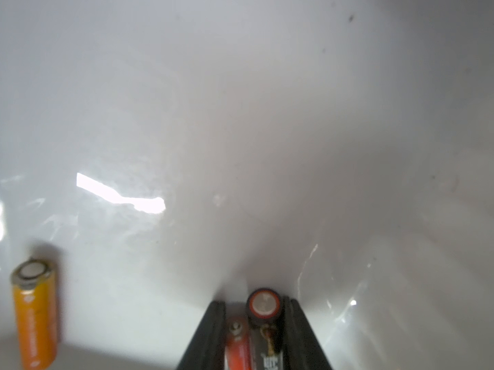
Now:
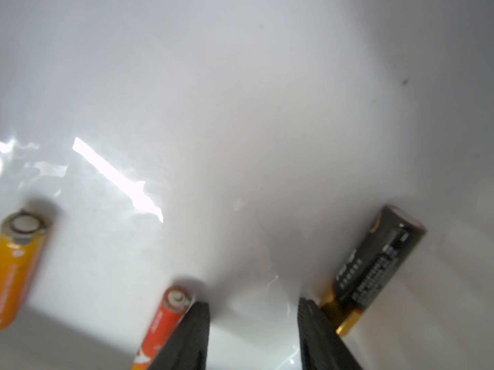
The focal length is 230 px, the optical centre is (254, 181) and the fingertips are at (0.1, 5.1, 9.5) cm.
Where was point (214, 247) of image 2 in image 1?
[214, 246]
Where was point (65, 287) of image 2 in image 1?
[92, 319]
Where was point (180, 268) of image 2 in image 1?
[188, 275]
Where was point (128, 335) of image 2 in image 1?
[164, 349]
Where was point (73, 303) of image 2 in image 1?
[104, 332]
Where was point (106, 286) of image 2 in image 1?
[126, 309]
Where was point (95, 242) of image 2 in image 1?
[101, 271]
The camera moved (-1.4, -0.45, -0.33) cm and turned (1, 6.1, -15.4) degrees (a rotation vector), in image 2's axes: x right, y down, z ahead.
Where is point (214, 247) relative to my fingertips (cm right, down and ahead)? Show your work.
Match in image 1: (214, 246)
Lens distortion: small
Without the rotation = (214, 246) rotated by (-1, -6.1, 15.4) degrees = (171, 235)
Parallax in x = 171 - 214 = -43 px
Pixels from centre = 171 - 254 = -83 px
Depth = (focal length * move right - pixels from centre * move ahead) / parallax = (230 * (-1.4) - (-83) * (-0.33)) / (-43) = (-322 - 27.39) / (-43) = -349.39 / (-43) = 8.1 cm
Right of the camera = (x - centre x) * depth / focal length = (214 - 254) * 8.1 / 230 = -1.4 cm
Down from the camera = (y - centre y) * depth / focal length = (247 - 181) * 8.1 / 230 = 2.3 cm
Offset = (right, down, depth) - fingertips = (-1.4, 2.3, 8.1) - (0.1, 5.1, 9.5) = (-1.5, -2.8, -1.4) cm
Would the fingertips close on that exact spot? no
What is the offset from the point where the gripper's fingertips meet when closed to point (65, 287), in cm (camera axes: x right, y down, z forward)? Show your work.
Match in image 1: (92, 319)
Lens distortion: small
Without the rotation = (92, 319) rotated by (-1, -6.1, 15.4) degrees = (14, 281)
Parallax in x = 14 - 65 = -51 px
Pixels from centre = 14 - 254 = -240 px
Depth = (focal length * move right - pixels from centre * move ahead) / parallax = (230 * (-1.4) - (-240) * (-0.33)) / (-51) = (-322 - 79.2) / (-51) = -401.2 / (-51) = 7.9 cm
Right of the camera ~ -6.5 cm
Down from the camera ~ 3.4 cm
Offset = (right, down, depth) - fingertips = (-6.5, 3.4, 7.9) - (0.1, 5.1, 9.5) = (-6.6, -1.7, -1.6) cm
Would the fingertips close on that exact spot? no
